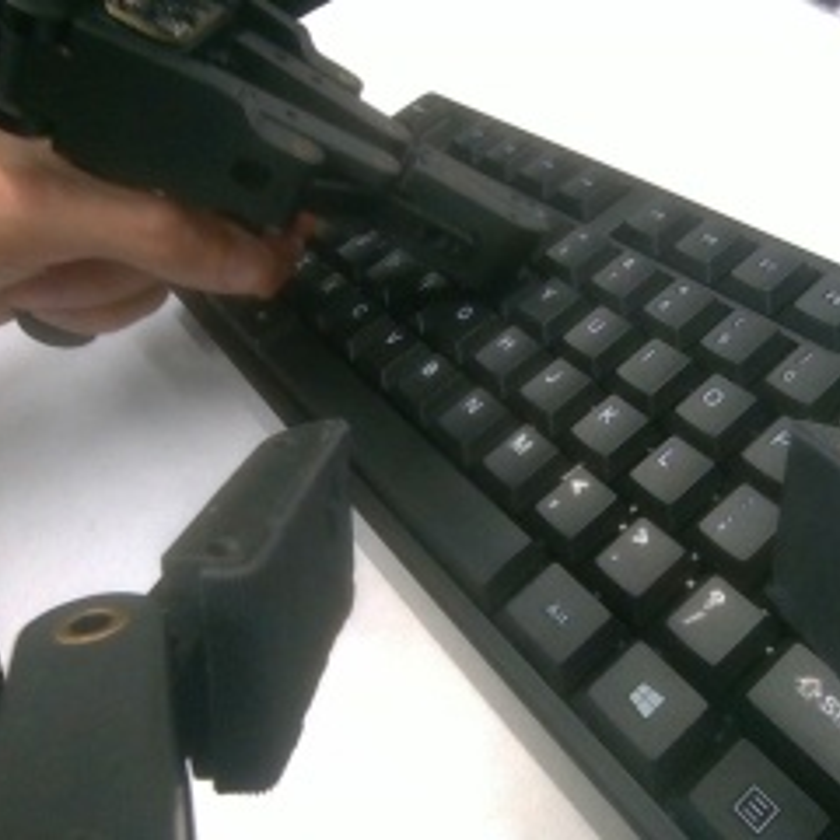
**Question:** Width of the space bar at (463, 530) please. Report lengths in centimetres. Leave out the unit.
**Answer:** 1.7

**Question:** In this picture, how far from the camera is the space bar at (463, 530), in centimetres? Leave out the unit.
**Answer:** 16.6

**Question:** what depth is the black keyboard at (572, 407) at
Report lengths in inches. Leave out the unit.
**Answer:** 7.0

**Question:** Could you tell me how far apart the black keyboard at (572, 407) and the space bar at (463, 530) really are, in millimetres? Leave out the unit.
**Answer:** 39

